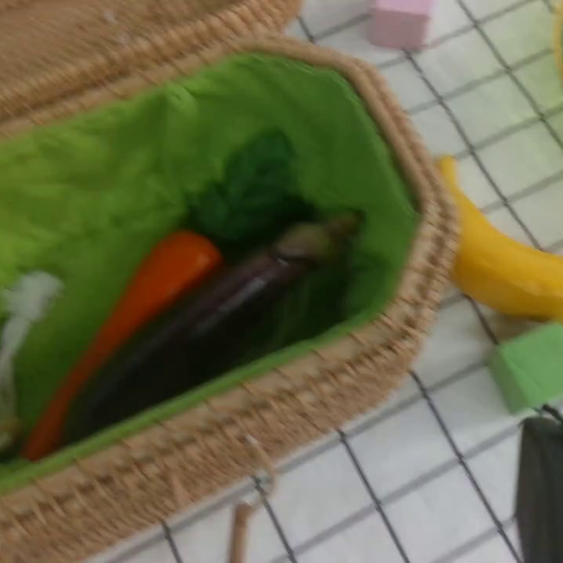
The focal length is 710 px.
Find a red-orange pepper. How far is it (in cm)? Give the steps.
Position in the image: (151, 285)
Edge pixels: (49, 406), (204, 237)
Apparent size = sqrt((204 - 49)^2 + (406 - 237)^2) = 229 px
Physical size: about 10.6 cm
Distance from the camera = focal length * physical size / apparent size = 710 * 10.6 / 229 = 32.9 cm
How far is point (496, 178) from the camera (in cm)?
41.3
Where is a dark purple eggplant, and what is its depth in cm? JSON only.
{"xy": [206, 337], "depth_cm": 31.2}
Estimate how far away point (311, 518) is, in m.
0.349
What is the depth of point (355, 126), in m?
0.295
